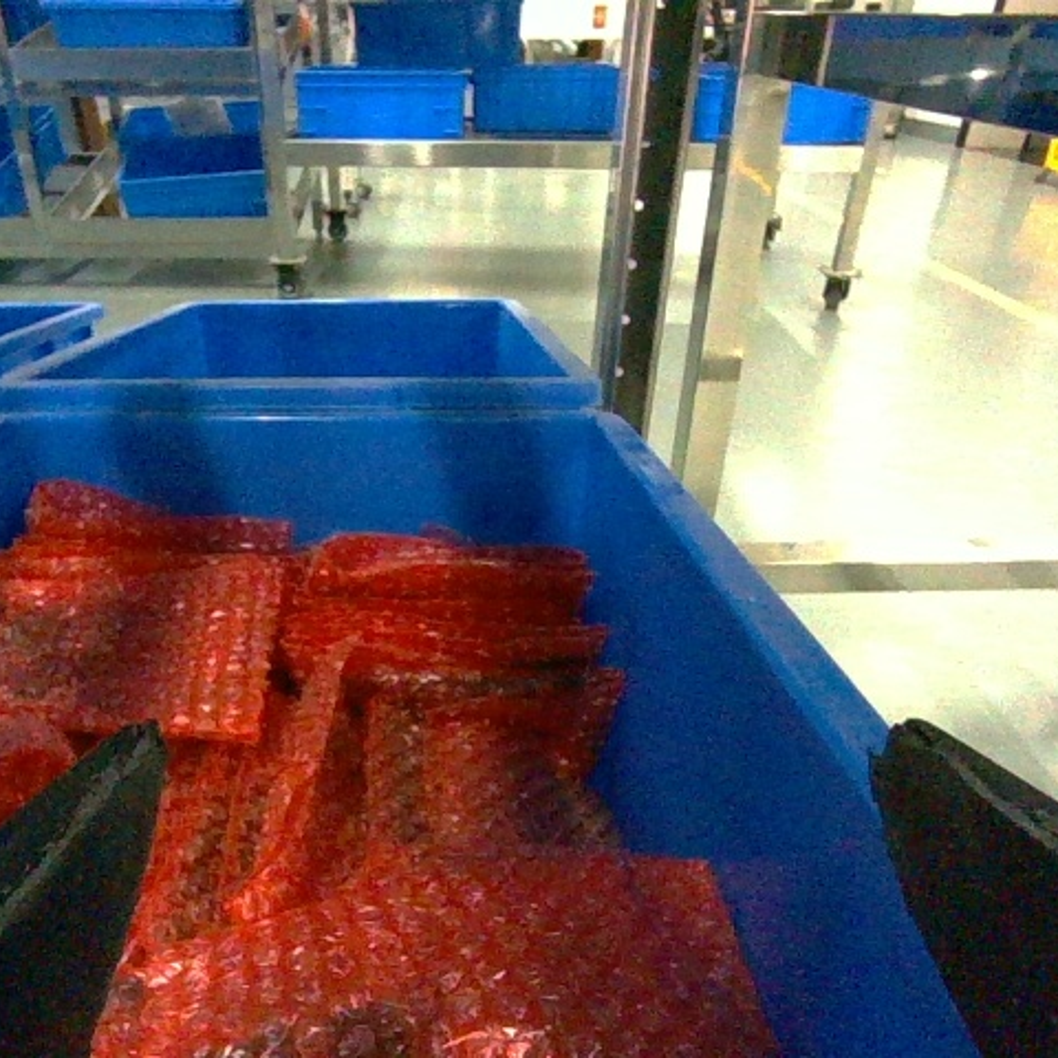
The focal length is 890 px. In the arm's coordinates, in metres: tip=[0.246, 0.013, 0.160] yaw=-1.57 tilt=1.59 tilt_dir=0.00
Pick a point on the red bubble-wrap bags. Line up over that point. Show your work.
Red bubble-wrap bags: pixel (375, 728)
Where the gripper would land: below the picture
Gap right in the picture ≈ -0.037 m
Gap up in the picture ≈ 0.211 m
Picture right, in the arm's axes = (cos(yaw), sin(yaw)) = (cos(-1.57), sin(-1.57)) = (0.001, -1.000)
Picture up, in the arm's axes = (-sin(yaw), cos(yaw)) = (1.000, 0.001)
Move = gap right * picture right + gap up * picture up = -0.037 * (0.001, -1.000) + 0.211 * (1.000, 0.001) = (0.211, 0.037) m
New position = tip + move = (0.246, 0.013) + (0.211, 0.037) = (0.457, 0.050) m
Length of the move = sqrt(0.211^2 + 0.037^2) = 0.214 m
Lined up already (within 0.02 m)? 0.214 >= 0.02, so no
